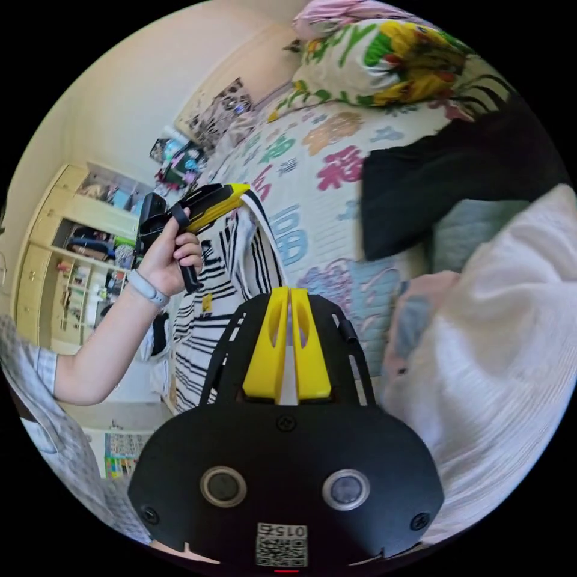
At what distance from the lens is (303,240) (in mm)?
294

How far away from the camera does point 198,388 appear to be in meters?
0.411

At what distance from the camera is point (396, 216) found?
16.8 centimetres

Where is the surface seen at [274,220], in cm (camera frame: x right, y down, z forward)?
(-3.3, -16.2, 35.9)

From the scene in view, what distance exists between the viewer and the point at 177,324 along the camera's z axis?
640 millimetres

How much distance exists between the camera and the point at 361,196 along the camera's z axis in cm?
22.2

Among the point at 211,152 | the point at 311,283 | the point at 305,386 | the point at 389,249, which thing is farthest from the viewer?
the point at 211,152

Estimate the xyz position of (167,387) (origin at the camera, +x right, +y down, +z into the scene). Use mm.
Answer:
(-629, 487, 659)

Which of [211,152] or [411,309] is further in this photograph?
[211,152]

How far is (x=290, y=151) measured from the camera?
413mm

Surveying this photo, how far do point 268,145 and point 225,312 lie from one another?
2.169ft

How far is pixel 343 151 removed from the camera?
0.288 m

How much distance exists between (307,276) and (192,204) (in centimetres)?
21.3

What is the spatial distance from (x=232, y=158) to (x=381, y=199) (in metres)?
1.019

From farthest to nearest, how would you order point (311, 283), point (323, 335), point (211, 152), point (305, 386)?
point (211, 152)
point (311, 283)
point (323, 335)
point (305, 386)

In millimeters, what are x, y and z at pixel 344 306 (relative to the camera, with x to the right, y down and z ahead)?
(75, 19, 222)

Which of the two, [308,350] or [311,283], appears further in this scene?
[311,283]

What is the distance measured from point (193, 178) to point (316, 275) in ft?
6.295

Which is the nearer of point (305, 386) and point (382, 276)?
point (305, 386)

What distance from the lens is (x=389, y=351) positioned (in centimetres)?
15.4

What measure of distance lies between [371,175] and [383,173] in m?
0.021

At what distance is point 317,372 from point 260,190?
50.8cm

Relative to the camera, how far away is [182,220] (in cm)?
20.2
